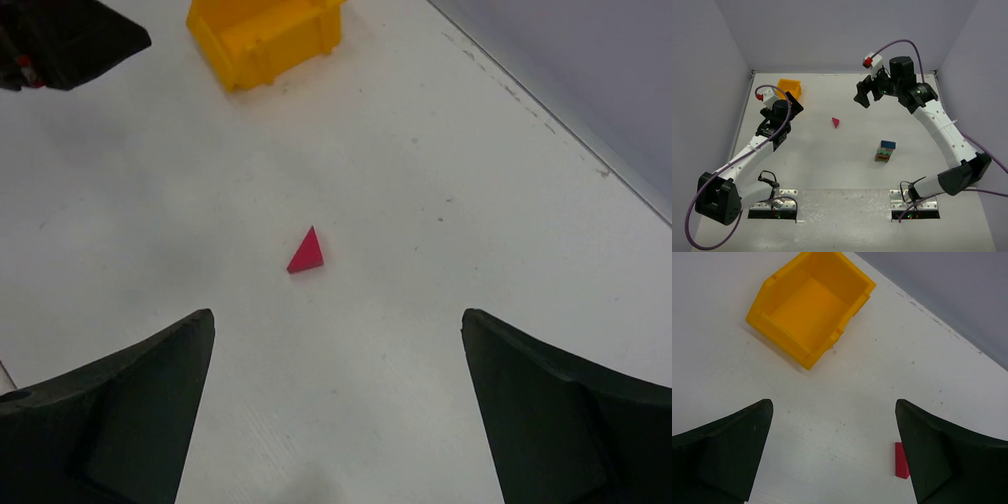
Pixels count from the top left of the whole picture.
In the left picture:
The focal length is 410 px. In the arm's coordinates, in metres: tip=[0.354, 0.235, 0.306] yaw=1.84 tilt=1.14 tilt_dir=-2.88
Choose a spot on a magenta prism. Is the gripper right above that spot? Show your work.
Magenta prism: pixel (306, 253)
Going straight down, the gripper lands at: (338, 348)
Error right in the picture ≈ -0.035 m
Error up in the picture ≈ 0.101 m
Picture right, in the arm's axes = (cos(yaw), sin(yaw)) = (cos(1.84), sin(1.84)) = (-0.266, 0.964)
Picture up, in the arm's axes = (-sin(yaw), cos(yaw)) = (-0.964, -0.266)
Move = error right × picture right + error up × picture up = -0.035 × (-0.266, 0.964) + 0.101 × (-0.964, -0.266) = (-0.088, -0.061) m
Target = tip + move = (0.354, 0.235) + (-0.088, -0.061) = (0.266, 0.174) m
Length of the move = √((-0.088)² + (-0.061)²) = 0.107 m
Lined up (within 0.02 m)? 0.107 ≥ 0.02, so no
